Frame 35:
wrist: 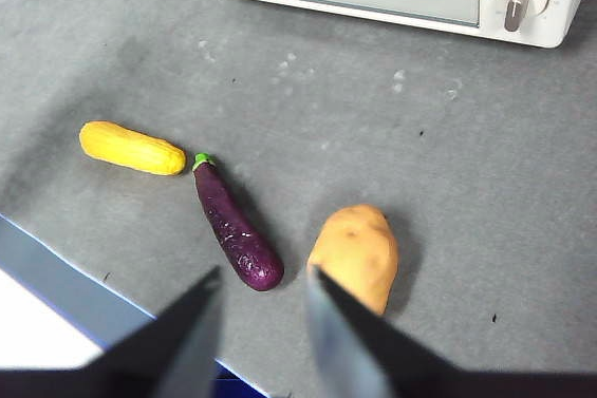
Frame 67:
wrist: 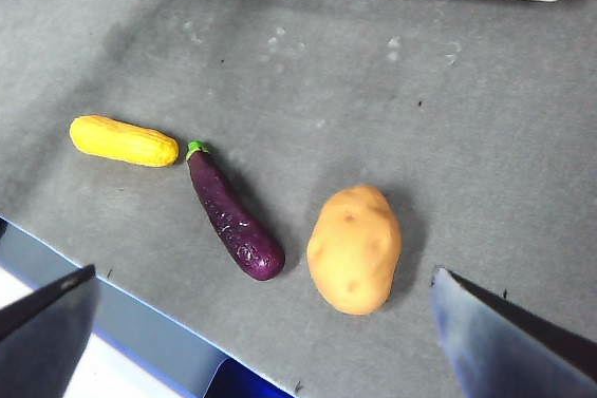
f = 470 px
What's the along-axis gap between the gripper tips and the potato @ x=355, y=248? 170 mm
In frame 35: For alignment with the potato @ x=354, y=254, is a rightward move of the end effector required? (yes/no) Yes
